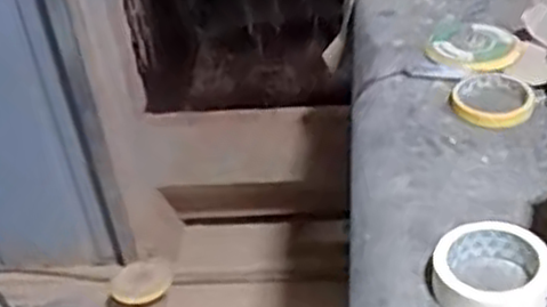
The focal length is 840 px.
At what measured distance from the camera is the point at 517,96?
0.941 metres

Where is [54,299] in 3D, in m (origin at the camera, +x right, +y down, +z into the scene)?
(-0.453, 0.304, 1.793)

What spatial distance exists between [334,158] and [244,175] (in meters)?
0.199

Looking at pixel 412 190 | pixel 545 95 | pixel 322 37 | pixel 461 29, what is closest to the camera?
pixel 412 190

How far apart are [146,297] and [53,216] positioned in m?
0.307

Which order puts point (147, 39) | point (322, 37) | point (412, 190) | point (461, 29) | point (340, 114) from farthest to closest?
point (322, 37)
point (147, 39)
point (340, 114)
point (461, 29)
point (412, 190)

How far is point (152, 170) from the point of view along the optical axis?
1724 millimetres

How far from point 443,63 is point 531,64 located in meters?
0.109

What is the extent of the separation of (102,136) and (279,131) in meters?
0.344

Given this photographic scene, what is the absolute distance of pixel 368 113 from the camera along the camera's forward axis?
37.48 inches

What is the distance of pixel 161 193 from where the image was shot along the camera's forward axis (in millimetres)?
1843

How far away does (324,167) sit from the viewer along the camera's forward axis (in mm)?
1603

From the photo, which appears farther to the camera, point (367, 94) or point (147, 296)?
point (147, 296)

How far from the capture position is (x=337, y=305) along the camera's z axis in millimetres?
1752

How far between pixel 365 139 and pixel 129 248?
1.018 metres

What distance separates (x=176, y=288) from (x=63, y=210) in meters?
0.298

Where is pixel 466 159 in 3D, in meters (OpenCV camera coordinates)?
(0.202, 0.006, 0.871)

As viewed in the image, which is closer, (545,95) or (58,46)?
(545,95)

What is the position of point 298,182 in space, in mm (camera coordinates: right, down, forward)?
(50, 56, 1645)

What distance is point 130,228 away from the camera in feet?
5.861

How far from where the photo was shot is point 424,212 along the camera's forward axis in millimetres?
797

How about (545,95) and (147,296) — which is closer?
(545,95)

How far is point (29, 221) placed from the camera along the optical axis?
5.901 feet
